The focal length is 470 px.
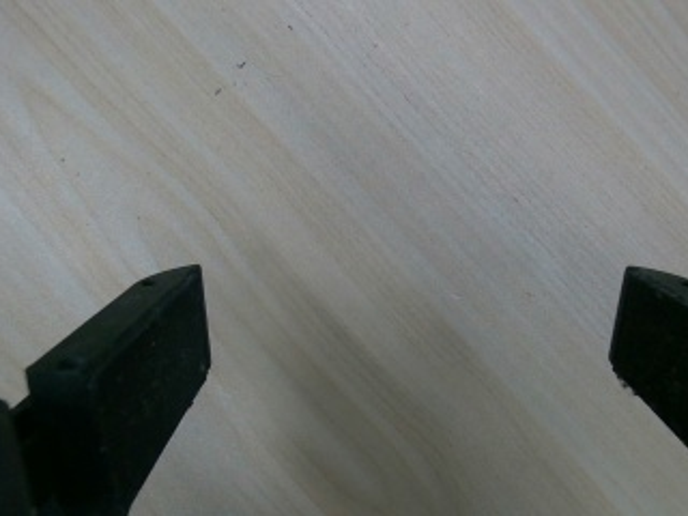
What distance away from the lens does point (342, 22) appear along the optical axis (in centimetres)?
13.9

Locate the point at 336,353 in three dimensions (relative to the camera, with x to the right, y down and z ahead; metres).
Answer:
(-0.002, 0.027, 0.133)

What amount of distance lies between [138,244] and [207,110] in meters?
0.042

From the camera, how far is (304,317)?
0.133 m

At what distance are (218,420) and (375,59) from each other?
4.45 inches

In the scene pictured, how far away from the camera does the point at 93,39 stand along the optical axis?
0.136 metres

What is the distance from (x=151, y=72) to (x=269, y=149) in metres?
0.040

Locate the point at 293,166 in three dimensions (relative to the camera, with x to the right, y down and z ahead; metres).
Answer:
(-0.014, -0.026, 0.135)

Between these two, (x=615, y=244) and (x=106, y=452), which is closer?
(x=106, y=452)

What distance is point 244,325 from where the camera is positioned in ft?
0.434

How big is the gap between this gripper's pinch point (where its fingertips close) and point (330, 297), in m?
0.029

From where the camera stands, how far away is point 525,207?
0.137 m

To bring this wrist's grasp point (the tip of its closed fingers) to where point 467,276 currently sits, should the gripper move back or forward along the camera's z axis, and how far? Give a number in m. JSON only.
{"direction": "forward", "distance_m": 0.023}

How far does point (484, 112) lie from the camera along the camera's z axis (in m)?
0.138

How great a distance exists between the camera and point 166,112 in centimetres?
13.5

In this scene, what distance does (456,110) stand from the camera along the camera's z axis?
138 mm

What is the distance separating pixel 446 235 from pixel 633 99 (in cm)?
7.4

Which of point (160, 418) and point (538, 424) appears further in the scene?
point (538, 424)

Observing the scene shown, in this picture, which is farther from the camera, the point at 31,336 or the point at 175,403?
the point at 31,336

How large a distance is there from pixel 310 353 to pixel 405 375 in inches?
1.09

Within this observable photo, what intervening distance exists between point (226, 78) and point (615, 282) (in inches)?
5.13

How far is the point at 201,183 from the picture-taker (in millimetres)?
134

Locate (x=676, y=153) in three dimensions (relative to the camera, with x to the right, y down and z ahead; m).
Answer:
(0.104, -0.033, 0.140)

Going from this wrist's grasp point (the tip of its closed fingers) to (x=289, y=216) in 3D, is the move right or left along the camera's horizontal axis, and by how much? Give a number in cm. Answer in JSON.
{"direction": "left", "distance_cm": 3.0}

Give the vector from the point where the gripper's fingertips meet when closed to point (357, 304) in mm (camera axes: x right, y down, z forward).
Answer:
(-11, 7, 22)
